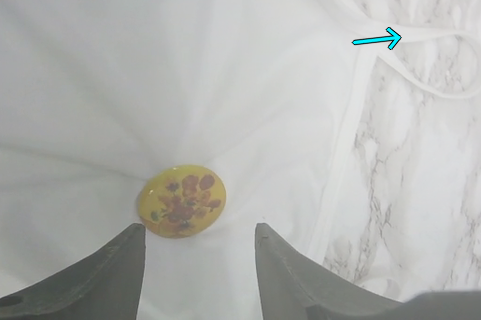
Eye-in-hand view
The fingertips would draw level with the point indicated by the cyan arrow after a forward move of 11.1 centimeters.
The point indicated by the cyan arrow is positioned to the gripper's right.
